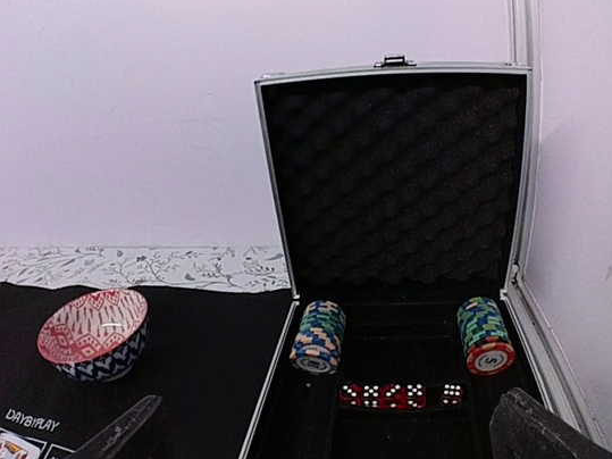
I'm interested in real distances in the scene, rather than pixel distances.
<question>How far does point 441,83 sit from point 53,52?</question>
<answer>587 mm.</answer>
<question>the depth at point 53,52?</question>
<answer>490 mm.</answer>
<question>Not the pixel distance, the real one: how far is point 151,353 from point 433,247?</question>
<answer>289 mm.</answer>
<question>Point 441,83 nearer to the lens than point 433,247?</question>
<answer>Yes.</answer>
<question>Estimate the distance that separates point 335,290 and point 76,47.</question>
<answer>524 mm.</answer>
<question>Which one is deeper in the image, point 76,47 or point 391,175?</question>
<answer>Point 76,47.</answer>
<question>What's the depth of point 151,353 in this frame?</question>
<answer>355 mm.</answer>
